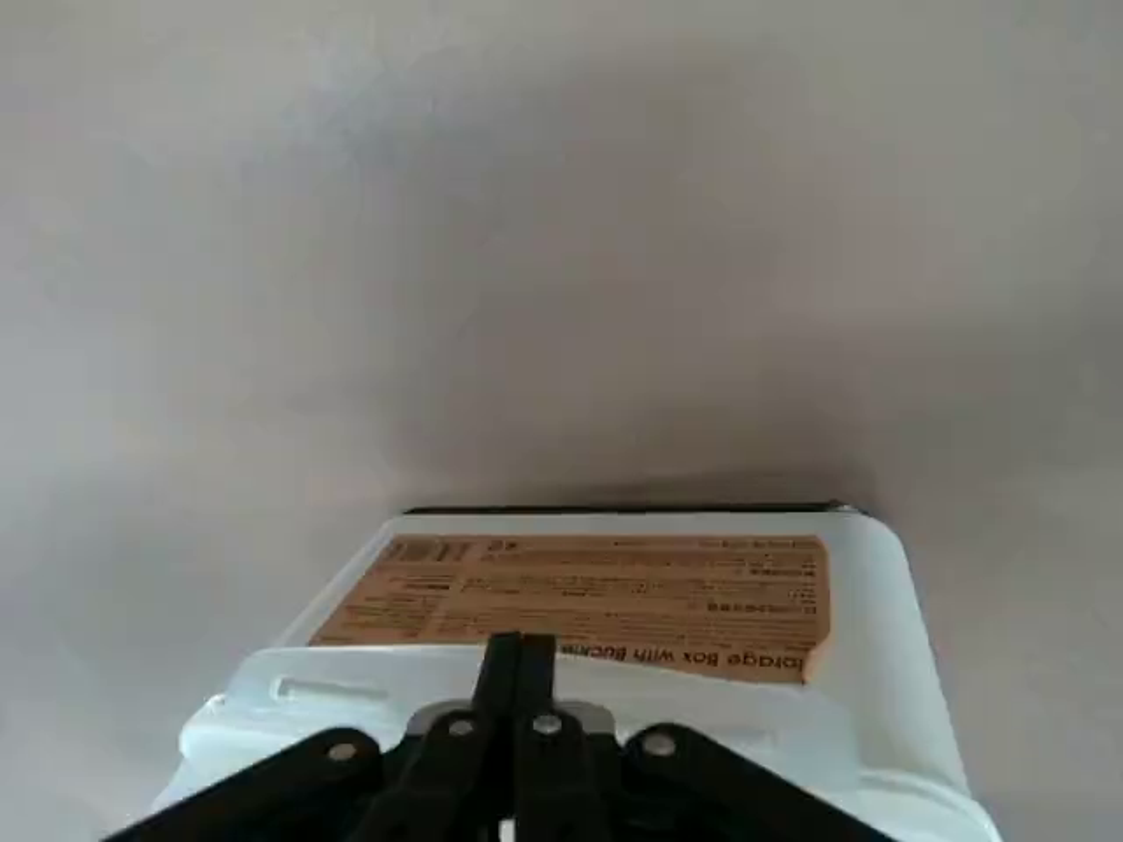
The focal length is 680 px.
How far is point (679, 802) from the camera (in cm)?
9.4
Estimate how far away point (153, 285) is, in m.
0.264
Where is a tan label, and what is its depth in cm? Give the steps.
Position in the image: (711, 606)
Edge pixels: (339, 606), (829, 609)
Apparent span = sqrt((829 - 339)**2 + (609 - 606)**2) = 490 px
True span ~ 15.3 cm
Depth = focal length * true span / apparent span = 680 * 15.3 / 490 = 21.2 cm
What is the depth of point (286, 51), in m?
0.202
